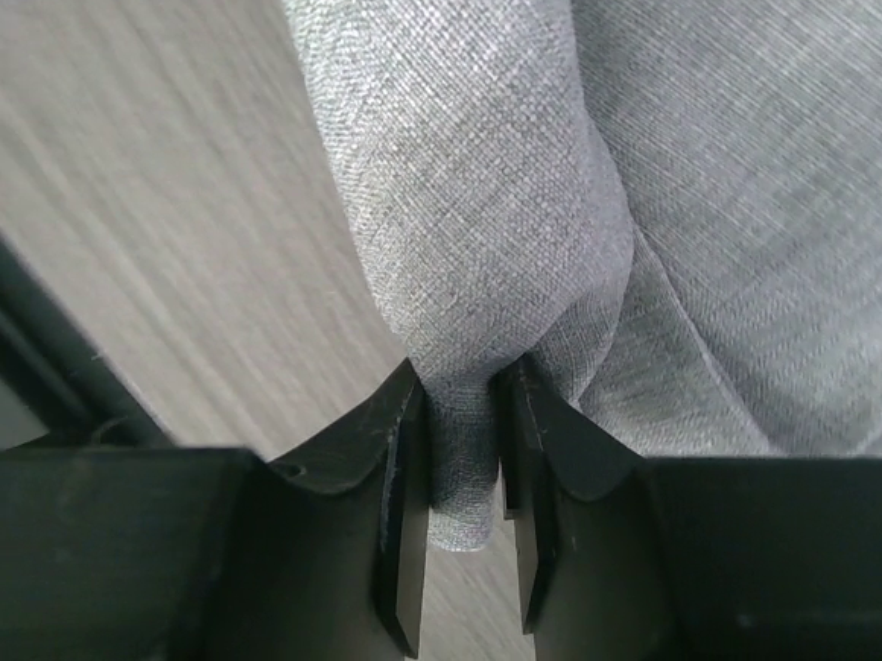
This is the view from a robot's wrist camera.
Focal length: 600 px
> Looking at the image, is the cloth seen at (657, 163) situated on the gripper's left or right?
Right for the cloth seen at (657, 163).
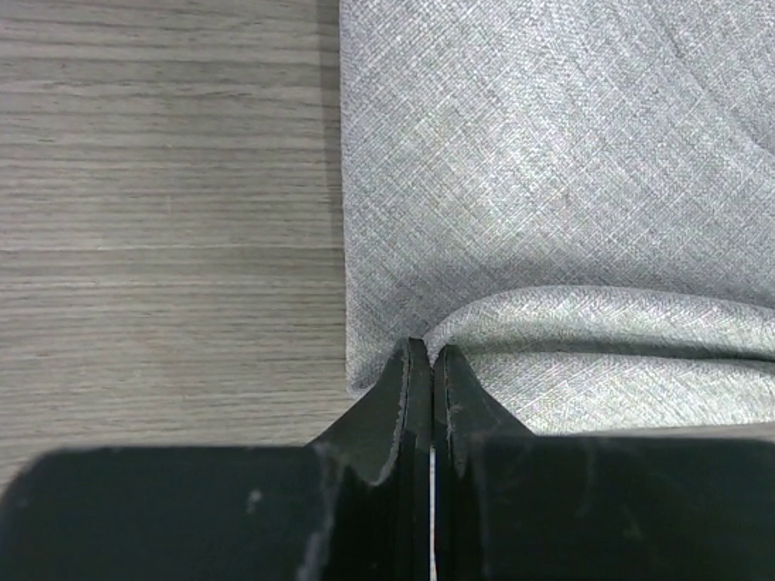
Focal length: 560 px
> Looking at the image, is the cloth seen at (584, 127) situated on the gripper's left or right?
Right for the cloth seen at (584, 127).
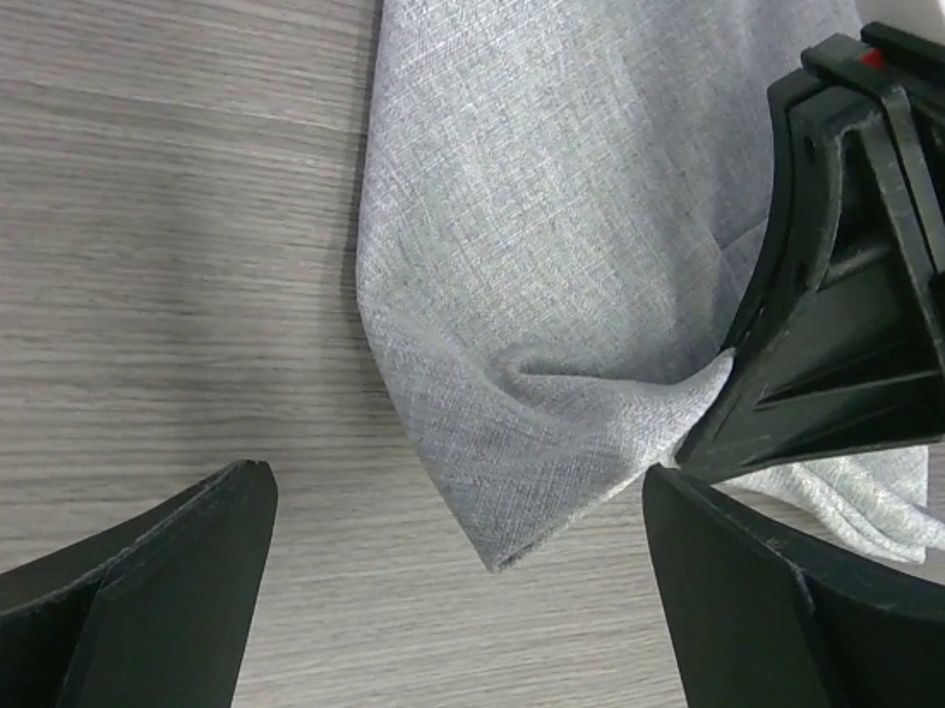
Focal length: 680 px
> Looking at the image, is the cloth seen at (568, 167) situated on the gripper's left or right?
Right for the cloth seen at (568, 167).
